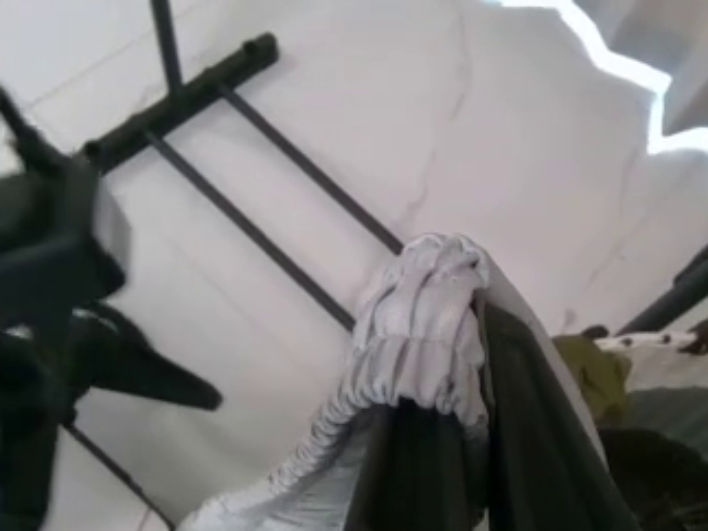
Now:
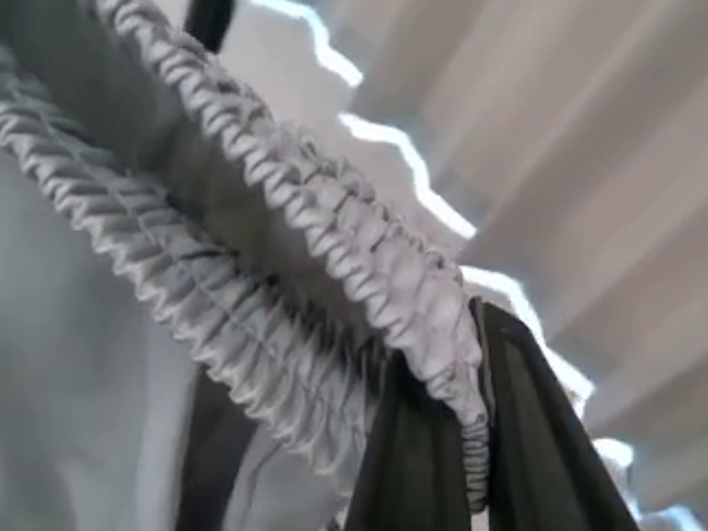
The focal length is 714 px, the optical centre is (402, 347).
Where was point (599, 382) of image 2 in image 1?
[676, 68]
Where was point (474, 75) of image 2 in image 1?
out of view
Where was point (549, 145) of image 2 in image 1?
out of view
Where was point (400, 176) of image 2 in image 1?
out of view
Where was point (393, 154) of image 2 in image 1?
out of view
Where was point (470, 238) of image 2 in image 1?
out of view
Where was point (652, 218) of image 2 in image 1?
out of view
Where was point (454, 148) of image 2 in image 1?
out of view
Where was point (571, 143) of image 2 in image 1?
out of view
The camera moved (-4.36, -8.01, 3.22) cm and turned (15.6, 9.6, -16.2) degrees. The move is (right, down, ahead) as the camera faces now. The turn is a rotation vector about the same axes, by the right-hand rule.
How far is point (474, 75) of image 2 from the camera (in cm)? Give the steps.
Same point in image 1: out of view, so can't triangulate
Depth by eye ≈ 135.6 cm
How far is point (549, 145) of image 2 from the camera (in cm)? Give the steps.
Same point in image 1: out of view, so can't triangulate
Depth by eye ≈ 124.4 cm
